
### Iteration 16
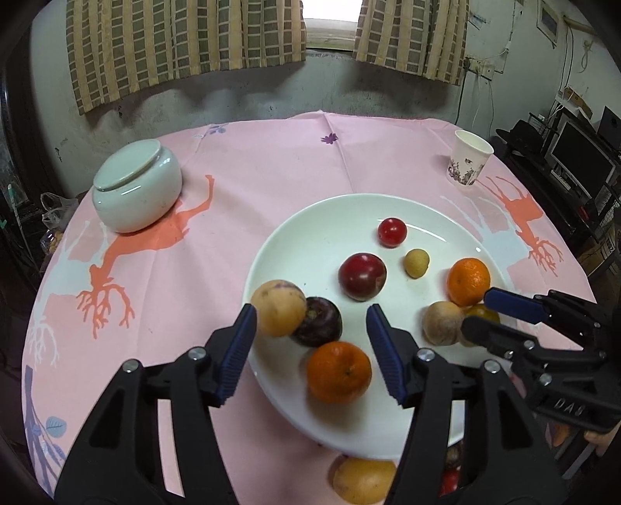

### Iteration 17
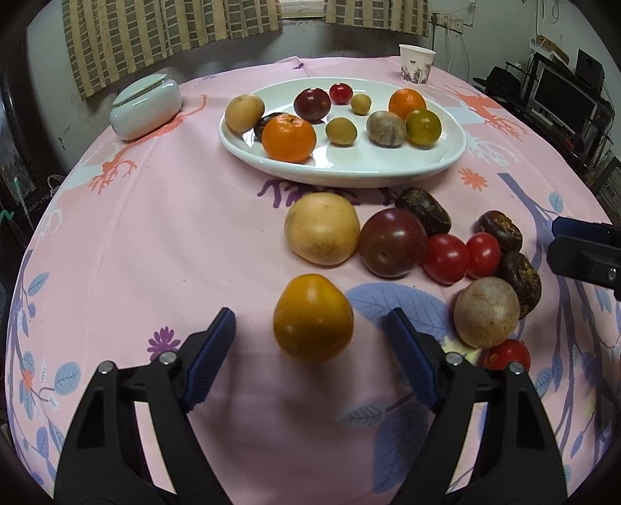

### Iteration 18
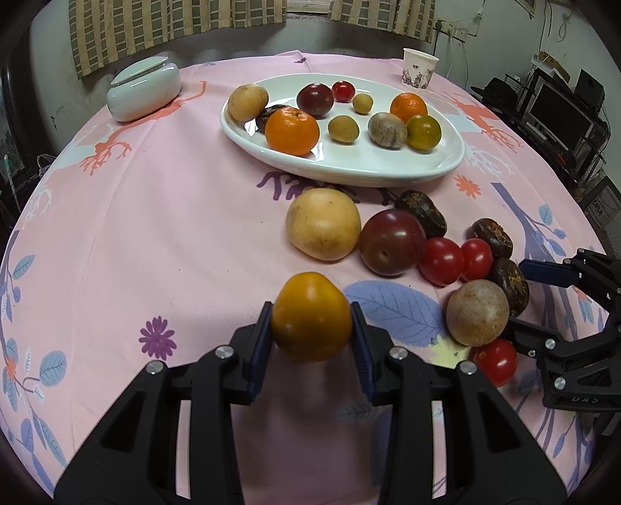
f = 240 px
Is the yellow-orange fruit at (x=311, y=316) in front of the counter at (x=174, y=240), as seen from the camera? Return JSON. {"answer": true}
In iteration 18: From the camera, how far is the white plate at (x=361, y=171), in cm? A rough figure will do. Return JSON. {"answer_cm": 14}
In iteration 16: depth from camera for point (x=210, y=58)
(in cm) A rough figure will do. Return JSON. {"answer_cm": 54}
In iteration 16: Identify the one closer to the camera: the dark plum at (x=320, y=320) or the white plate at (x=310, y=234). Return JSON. {"answer": "dark plum"}
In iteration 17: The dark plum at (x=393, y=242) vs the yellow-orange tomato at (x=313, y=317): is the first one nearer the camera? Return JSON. {"answer": false}
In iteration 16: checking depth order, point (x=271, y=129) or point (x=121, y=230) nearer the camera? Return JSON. {"answer": "point (x=121, y=230)"}
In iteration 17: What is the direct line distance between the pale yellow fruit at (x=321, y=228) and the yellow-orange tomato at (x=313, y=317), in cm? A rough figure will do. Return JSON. {"answer_cm": 5}
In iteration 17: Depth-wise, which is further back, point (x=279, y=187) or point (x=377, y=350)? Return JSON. {"answer": "point (x=279, y=187)"}
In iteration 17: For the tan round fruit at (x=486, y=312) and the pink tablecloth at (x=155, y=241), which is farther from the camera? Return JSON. {"answer": "pink tablecloth"}
